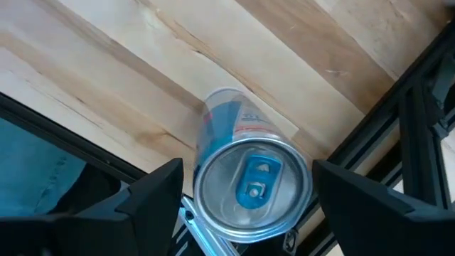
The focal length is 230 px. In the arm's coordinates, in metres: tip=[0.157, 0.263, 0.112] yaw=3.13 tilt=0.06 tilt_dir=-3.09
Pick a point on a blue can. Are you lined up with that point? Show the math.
Blue can: at (248, 177)
Where the gripper would land: (253, 168)
Error right in the image ≈ -0.004 m
Error up in the image ≈ 0.001 m
Image right, in the arm's axes = (cos(yaw), sin(yaw)) = (cos(3.13), sin(3.13)) = (-1.000, 0.012)
Image up, in the arm's axes = (-sin(yaw), cos(yaw)) = (-0.012, -1.000)
Move = error right × image right + error up × image up = -0.004 × (-1.000, 0.012) + 0.001 × (-0.012, -1.000) = (0.004, -0.001) m
Target = tip + move = (0.157, 0.263) + (0.004, -0.001) = (0.161, 0.262) m
Length of the move = √(0.004² + (-0.001)²) = 0.004 m
Lined up (within 0.02 m)? 0.004 < 0.02, so yes
